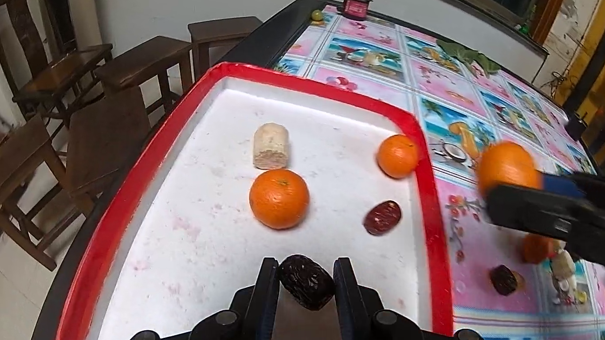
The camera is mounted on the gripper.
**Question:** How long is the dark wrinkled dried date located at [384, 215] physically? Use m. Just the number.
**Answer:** 0.029

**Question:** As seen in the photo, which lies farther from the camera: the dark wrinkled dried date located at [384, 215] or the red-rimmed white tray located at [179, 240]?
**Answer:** dark wrinkled dried date

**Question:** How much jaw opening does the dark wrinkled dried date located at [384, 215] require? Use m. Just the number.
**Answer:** 0.019

